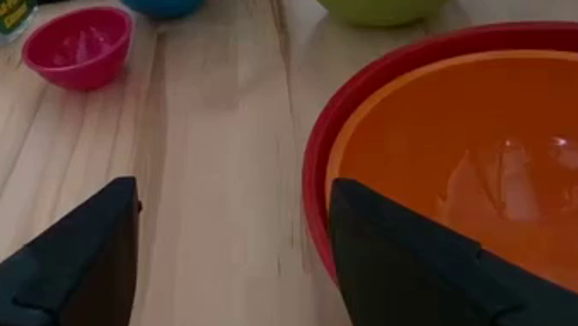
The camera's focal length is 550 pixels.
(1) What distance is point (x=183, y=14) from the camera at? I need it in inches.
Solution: 24 inches
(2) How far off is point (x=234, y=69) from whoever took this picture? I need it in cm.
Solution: 55 centimetres
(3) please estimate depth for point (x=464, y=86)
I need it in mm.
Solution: 371 millimetres
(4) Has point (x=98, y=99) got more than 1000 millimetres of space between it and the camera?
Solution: no
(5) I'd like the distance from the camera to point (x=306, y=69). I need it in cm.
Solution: 54 centimetres
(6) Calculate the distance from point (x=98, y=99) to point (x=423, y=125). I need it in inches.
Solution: 13 inches
